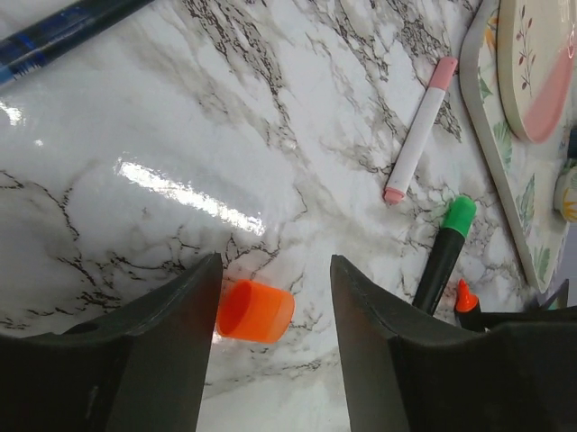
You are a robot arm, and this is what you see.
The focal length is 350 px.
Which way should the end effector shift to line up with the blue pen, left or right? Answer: Left, judging by the image.
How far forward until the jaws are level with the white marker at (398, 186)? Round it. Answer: 3 inches in the pointing direction.
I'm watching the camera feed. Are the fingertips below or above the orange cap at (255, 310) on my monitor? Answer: The fingertips appear above the orange cap at (255, 310) in the photo.
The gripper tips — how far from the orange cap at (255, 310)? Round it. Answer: About 1 inch straight-line.
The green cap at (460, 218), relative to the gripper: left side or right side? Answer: Right.
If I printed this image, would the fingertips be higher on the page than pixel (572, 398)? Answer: Yes.
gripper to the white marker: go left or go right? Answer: Easy: right.
